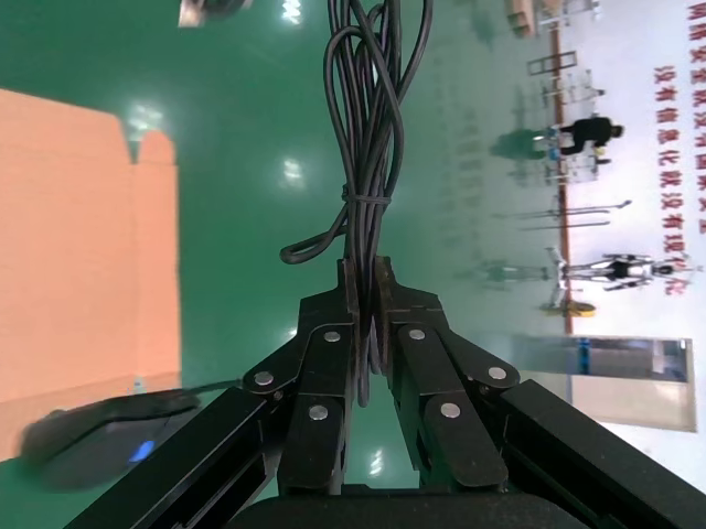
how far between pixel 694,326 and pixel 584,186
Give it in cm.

About 125 centimetres.

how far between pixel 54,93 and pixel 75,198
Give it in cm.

About 11 centimetres.

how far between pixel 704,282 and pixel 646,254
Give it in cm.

About 40 centimetres.

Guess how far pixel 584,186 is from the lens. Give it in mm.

About 3753 millimetres.

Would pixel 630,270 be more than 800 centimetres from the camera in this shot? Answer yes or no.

No.

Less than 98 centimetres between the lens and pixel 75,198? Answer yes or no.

Yes.

